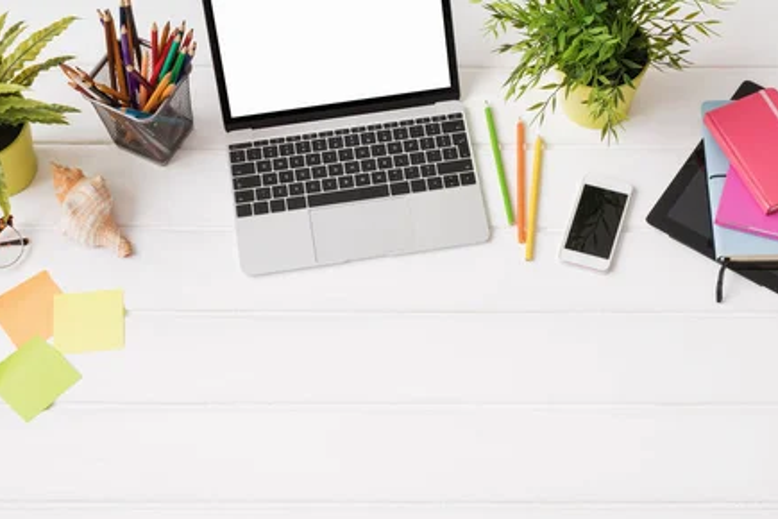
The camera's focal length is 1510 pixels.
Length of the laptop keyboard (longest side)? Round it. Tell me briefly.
From one end to the other, the laptop keyboard is roughly 0.3 meters.
